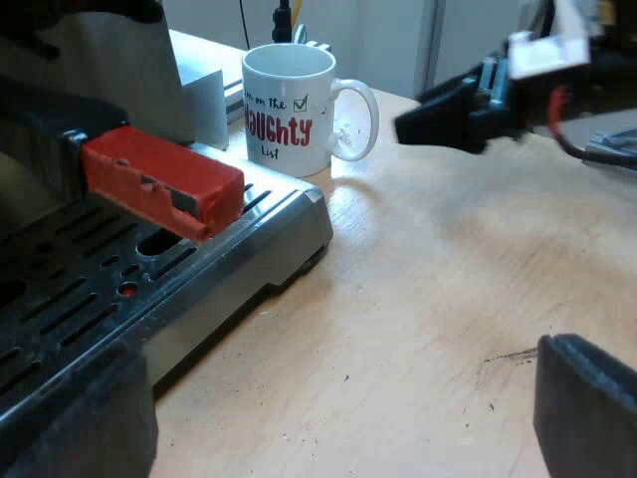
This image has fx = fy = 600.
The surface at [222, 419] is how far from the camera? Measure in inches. ~13 inches
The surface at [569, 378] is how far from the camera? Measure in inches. ~4 inches
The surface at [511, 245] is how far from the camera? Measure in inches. ~19 inches
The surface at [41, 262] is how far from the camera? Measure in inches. ~14 inches
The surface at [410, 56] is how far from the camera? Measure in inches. ~55 inches
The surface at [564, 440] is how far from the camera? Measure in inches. ~4 inches
